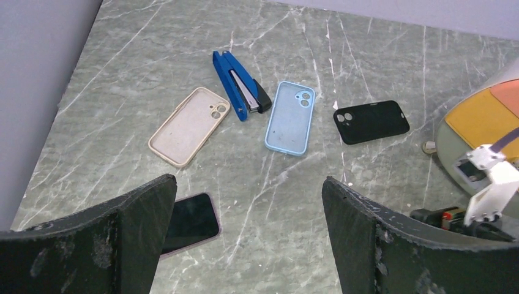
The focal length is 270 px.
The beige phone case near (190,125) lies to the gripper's left.
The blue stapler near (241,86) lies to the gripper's left.
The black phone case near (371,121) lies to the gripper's right.
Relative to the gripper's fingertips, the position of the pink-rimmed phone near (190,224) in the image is lower.
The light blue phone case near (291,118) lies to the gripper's right.
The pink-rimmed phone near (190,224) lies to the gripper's left.
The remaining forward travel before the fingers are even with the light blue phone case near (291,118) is 28 cm.
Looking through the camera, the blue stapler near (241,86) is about 49 cm away.
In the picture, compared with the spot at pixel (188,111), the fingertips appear lower.
